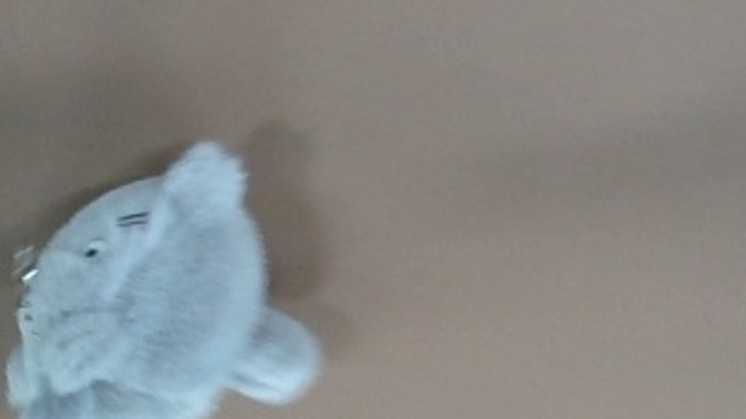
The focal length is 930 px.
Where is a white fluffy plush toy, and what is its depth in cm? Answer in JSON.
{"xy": [147, 319], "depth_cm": 32.2}
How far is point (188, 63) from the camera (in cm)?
33.5
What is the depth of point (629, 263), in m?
0.362
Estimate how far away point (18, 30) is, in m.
0.329
